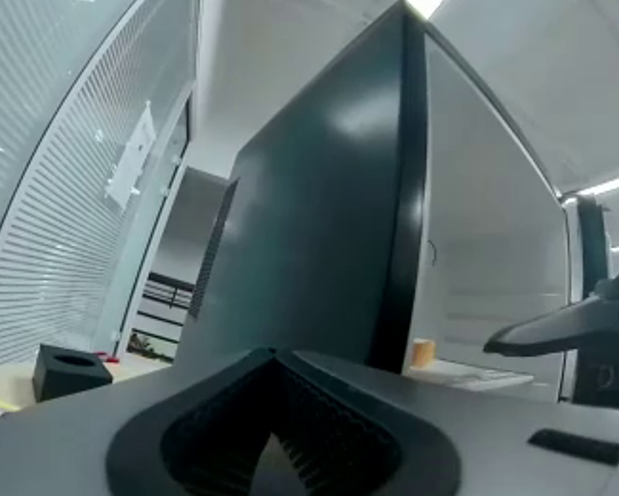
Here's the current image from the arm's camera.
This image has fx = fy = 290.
**For this photo, is the surface at (320, 250) or the surface at (50, 203) closer to the camera?
[A] the surface at (50, 203) [B] the surface at (320, 250)**
[B] the surface at (320, 250)

**Along the viewing direction, how far away is the surface at (400, 6)?
[A] 34.6 cm [B] 8.0 cm [C] 72.2 cm [D] 16.6 cm**
[D] 16.6 cm

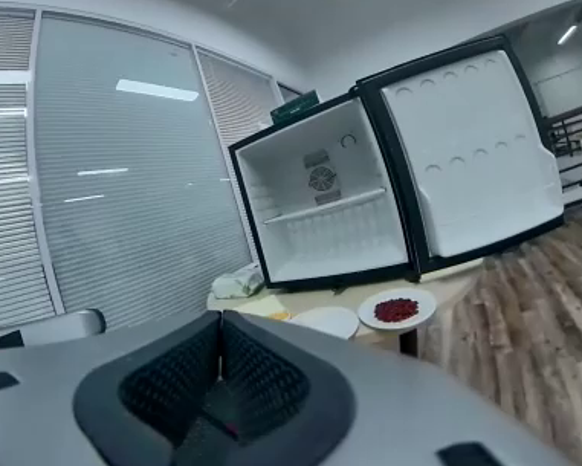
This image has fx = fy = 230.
**For this photo, is the surface at (289, 167) or the surface at (153, 190) closer to the camera?
[A] the surface at (153, 190) [B] the surface at (289, 167)**
[B] the surface at (289, 167)

**Along the viewing direction, how far away is the surface at (211, 182)?
[A] 70.9 cm [B] 37.7 cm [C] 133.3 cm**
[C] 133.3 cm

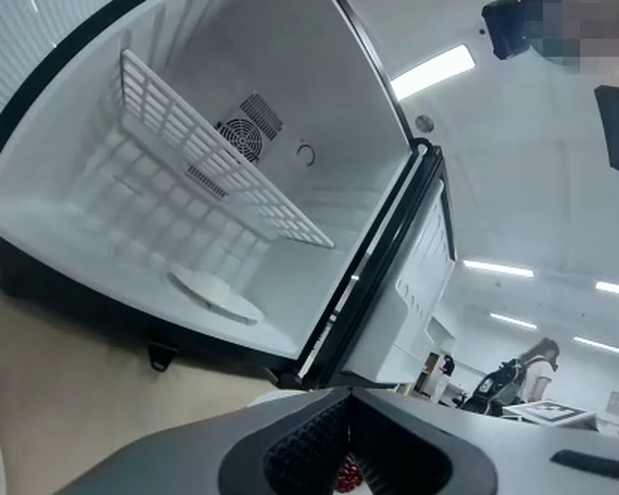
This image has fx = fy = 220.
**For this photo, is the surface at (308, 162) or the surface at (326, 453) closer to the camera?
[A] the surface at (326, 453) [B] the surface at (308, 162)**
[A] the surface at (326, 453)

**Along the viewing direction, how far away is the surface at (414, 298)?
[A] 233.6 cm [B] 79.7 cm [C] 136.4 cm [D] 46.5 cm**
[D] 46.5 cm

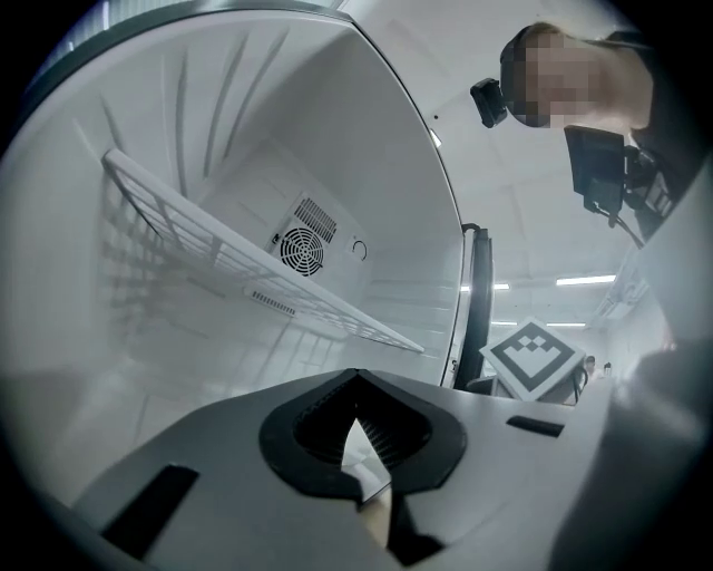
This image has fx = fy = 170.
**For this photo, is the surface at (365, 148) or the surface at (214, 211) closer to the camera?
[A] the surface at (214, 211) [B] the surface at (365, 148)**
[A] the surface at (214, 211)

**Along the viewing direction, how far away is the surface at (266, 319)?
[A] 24.1 cm [B] 12.7 cm**
[A] 24.1 cm

